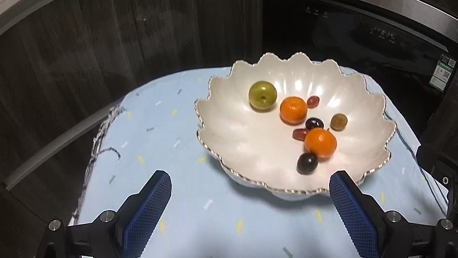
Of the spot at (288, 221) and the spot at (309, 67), the spot at (309, 67) is higher.
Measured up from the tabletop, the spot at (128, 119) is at 0 millimeters.
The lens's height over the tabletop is 248 millimeters.
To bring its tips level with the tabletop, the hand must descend 135 millimeters.
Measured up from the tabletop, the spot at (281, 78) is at 33 millimeters.
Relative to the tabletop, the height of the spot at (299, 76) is 38 millimeters.
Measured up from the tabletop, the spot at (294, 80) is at 31 millimeters.
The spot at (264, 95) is 38 millimeters above the tabletop.
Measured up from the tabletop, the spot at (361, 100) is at 45 millimeters.
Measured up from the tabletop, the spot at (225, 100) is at 32 millimeters.
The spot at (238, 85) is 38 millimeters above the tabletop.
